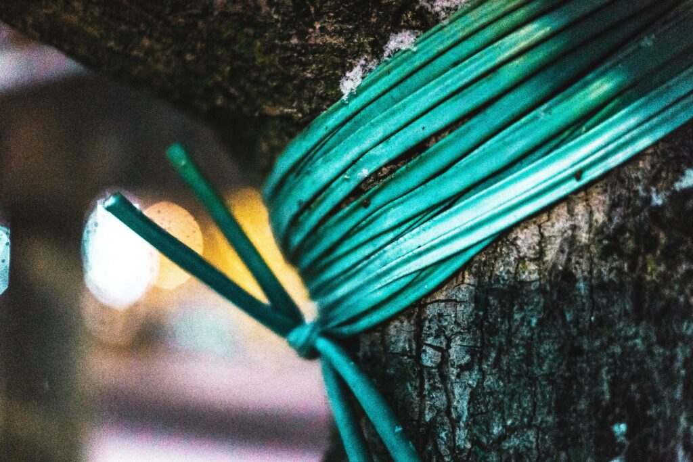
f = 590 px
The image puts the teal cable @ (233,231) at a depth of 15.3 cm.
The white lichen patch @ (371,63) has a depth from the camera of 13.4 cm.
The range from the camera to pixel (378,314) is 13.6 cm.
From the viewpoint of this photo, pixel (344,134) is 13.6 cm away.
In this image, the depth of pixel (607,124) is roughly 12.3 cm.
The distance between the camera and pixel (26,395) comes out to 17.3 cm.
